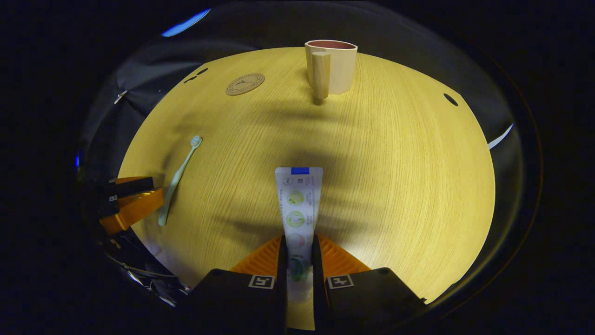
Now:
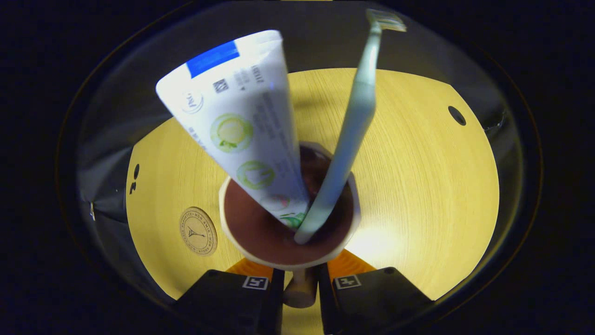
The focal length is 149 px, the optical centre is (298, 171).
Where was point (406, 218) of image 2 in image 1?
[393, 102]
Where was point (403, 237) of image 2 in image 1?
[391, 109]
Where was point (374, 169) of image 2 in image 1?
[374, 79]
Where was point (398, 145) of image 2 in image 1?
[393, 80]
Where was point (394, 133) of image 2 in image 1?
[393, 77]
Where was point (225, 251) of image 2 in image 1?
[261, 89]
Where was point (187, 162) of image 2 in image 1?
[262, 61]
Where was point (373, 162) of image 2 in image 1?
[375, 78]
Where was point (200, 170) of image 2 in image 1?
[271, 63]
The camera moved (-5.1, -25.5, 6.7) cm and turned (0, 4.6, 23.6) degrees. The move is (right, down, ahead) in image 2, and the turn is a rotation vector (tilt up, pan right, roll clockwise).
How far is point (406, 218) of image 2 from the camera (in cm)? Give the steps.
Same point in image 1: (393, 102)
Lens distortion: too large to triangulate
Depth ≈ 14.0 cm
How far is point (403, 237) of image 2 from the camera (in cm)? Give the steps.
Same point in image 1: (391, 109)
Lens distortion: too large to triangulate
Depth ≈ 13.3 cm
